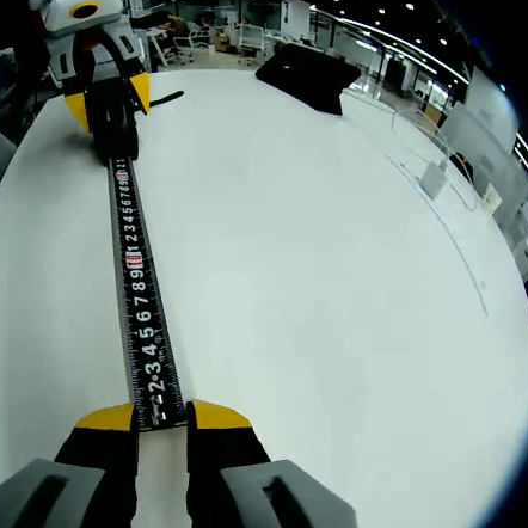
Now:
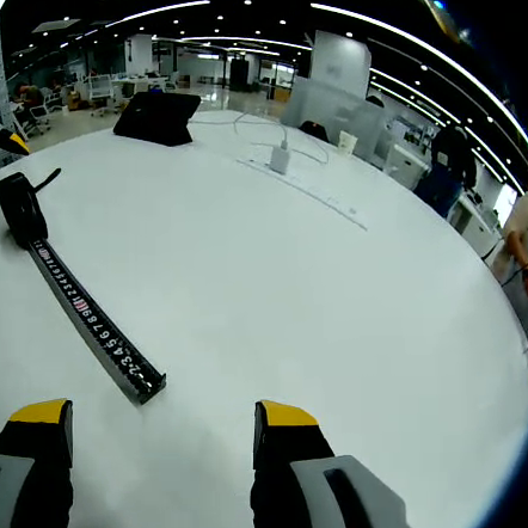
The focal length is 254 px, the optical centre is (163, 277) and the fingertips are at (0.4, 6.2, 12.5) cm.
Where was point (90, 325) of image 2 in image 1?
[131, 294]
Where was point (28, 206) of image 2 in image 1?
[118, 114]
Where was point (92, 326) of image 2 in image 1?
[133, 297]
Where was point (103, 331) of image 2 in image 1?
[144, 310]
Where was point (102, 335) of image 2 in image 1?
[140, 314]
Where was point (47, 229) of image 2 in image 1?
[138, 150]
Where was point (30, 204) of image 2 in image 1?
[122, 114]
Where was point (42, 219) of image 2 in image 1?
[134, 134]
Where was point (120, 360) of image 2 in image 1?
[145, 363]
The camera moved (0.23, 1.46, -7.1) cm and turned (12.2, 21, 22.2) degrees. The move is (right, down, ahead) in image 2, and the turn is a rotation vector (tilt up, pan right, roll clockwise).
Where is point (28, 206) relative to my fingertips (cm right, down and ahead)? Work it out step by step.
Match in image 1: (118, 114)
Lens distortion: too large to triangulate
Depth ≈ 27.0 cm
Right of the camera ≈ -16.5 cm
Down from the camera ≈ -8.8 cm
Offset = (right, down, depth) - fingertips = (-16.5, -8.8, 27.0) - (0.4, 6.2, 12.5) = (-16.9, -15.0, 14.5) cm
Between the fingers? no
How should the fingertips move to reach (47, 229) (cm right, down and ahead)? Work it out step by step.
Match in image 1: (138, 150)
Lens distortion: too large to triangulate
Depth ≈ 29.0 cm
Right of the camera ≈ -14.5 cm
Down from the camera ≈ -6.0 cm
Offset = (right, down, depth) - fingertips = (-14.5, -6.0, 29.0) - (0.4, 6.2, 12.5) = (-14.9, -12.2, 16.5) cm
Between the fingers? no
